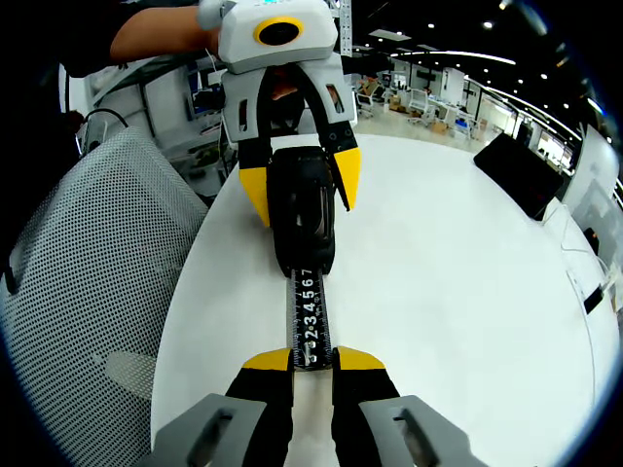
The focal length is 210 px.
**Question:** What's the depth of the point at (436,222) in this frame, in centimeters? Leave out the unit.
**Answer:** 21.5

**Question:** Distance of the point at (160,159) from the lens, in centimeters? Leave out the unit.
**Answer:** 19.2

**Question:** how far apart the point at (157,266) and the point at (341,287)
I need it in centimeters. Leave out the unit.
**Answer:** 19.0

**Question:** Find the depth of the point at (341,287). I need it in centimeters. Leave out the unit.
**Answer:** 16.2

